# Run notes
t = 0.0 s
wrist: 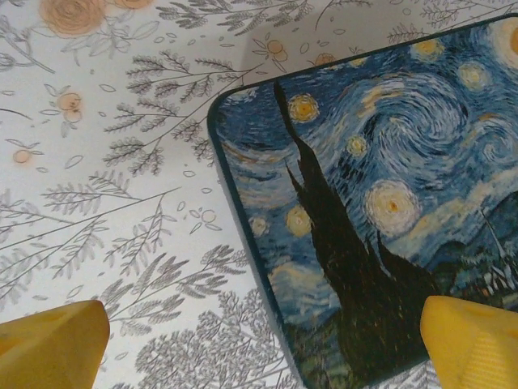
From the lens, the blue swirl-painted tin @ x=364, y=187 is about 0.131 m away.
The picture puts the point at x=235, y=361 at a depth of 0.183 m.
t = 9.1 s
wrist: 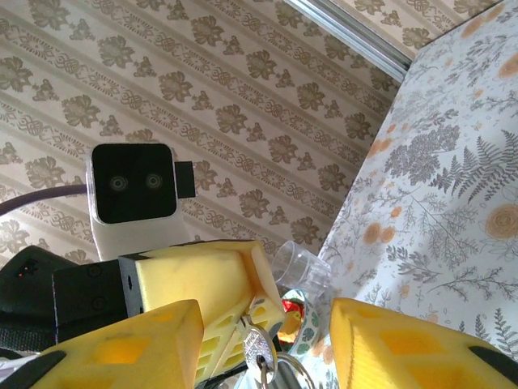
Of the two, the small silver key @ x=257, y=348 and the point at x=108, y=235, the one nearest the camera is the small silver key @ x=257, y=348.
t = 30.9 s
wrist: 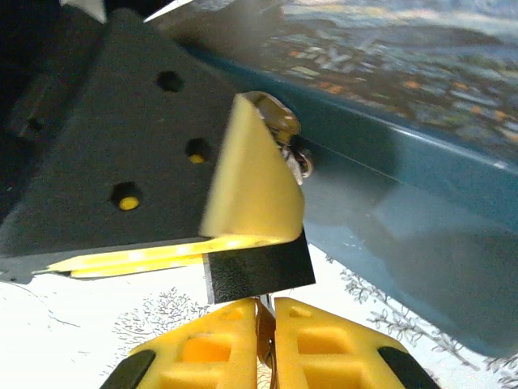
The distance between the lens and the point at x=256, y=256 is 0.087 m.
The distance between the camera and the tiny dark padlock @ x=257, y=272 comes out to 0.087 m.
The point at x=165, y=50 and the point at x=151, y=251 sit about 0.045 m from each other.
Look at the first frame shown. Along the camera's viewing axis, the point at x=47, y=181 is 0.187 m out.
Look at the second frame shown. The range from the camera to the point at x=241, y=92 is 0.704 m.
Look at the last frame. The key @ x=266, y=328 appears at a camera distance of 0.083 m.
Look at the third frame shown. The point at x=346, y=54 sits 0.099 m from the camera.
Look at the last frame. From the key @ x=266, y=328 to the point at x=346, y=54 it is 0.085 m.
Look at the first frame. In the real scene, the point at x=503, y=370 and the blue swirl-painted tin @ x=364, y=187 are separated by 0.078 m, point to point.
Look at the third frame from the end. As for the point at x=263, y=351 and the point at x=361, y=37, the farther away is the point at x=361, y=37.
